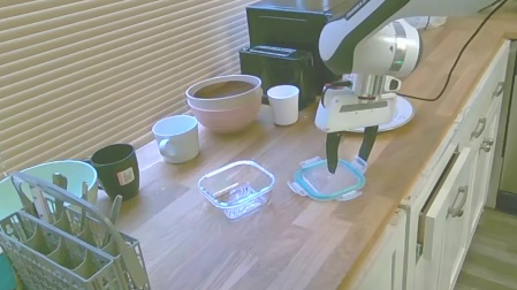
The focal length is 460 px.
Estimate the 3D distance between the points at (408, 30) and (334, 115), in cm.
20.8
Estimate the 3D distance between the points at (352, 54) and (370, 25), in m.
0.078
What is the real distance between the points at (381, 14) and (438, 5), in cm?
7.8
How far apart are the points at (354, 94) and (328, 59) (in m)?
0.152
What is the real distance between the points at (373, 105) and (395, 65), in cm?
17.6
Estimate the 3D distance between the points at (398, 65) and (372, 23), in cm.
13.7
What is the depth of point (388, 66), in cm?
76.8
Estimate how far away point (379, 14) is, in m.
0.641
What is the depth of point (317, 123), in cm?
87.4
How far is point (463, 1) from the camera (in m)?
0.580
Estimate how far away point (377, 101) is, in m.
0.936
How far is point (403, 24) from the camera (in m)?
0.787
